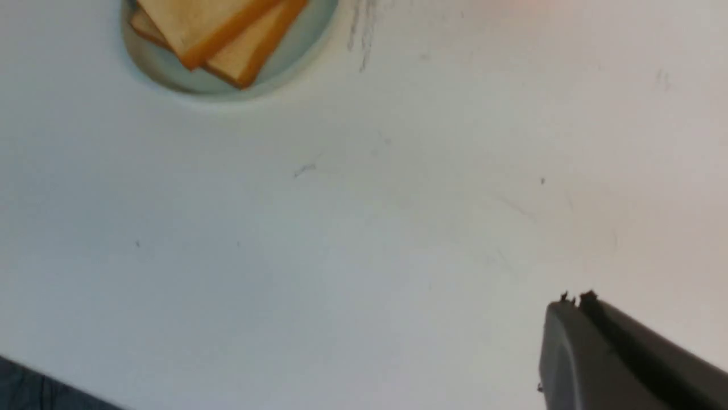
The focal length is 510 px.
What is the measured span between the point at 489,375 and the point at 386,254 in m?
0.10

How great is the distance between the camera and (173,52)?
15.07 inches

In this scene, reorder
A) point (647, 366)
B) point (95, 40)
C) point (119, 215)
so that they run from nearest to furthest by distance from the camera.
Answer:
point (647, 366), point (119, 215), point (95, 40)

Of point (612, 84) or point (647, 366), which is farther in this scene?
point (612, 84)

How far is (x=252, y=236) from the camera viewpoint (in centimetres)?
35.9

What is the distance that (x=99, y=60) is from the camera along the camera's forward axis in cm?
43.4

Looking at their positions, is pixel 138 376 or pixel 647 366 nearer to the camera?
pixel 647 366

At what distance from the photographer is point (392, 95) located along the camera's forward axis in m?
0.38

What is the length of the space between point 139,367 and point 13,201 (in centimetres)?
18.1

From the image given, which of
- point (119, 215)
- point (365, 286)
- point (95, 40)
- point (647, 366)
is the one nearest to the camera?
point (647, 366)

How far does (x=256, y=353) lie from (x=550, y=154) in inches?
9.09

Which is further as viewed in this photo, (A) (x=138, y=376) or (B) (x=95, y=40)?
(B) (x=95, y=40)

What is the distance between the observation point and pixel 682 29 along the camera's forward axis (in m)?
0.35

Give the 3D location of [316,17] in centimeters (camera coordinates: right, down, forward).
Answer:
(-4.5, -15.3, 40.2)

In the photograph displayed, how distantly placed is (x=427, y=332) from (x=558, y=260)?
9.2 centimetres

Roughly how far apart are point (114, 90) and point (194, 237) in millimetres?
155

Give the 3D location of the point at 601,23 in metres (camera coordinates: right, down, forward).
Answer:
(0.160, -0.134, 0.365)

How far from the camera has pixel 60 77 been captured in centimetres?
43.6

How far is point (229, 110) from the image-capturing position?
0.40 metres

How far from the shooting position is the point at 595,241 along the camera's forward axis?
12.52 inches

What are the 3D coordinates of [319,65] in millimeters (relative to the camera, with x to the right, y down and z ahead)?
(-42, -114, 395)

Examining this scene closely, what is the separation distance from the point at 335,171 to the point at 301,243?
0.185 feet

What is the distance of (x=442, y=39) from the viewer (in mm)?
384
